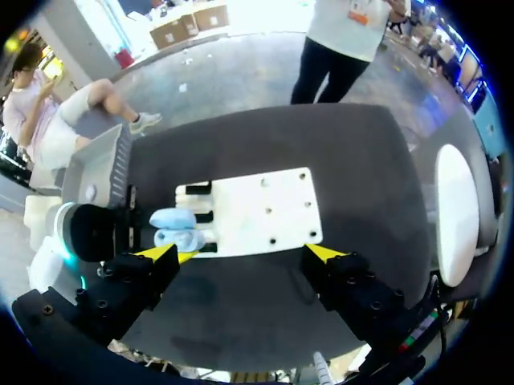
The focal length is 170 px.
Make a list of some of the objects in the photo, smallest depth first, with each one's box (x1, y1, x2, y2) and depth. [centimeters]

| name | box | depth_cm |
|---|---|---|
| light blue plastic object | [154, 229, 206, 253] | 14.7 |
| light blue plastic object | [149, 208, 197, 229] | 14.8 |
| white board with holes | [176, 168, 323, 257] | 33.0 |

